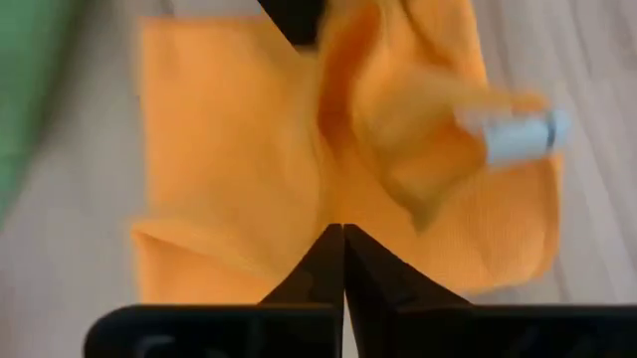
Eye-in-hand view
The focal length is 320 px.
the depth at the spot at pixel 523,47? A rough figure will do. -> 17 centimetres
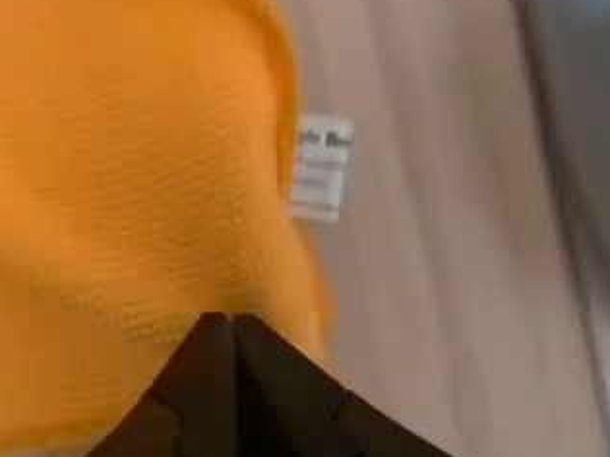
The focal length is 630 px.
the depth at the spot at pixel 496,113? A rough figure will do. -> 16 centimetres
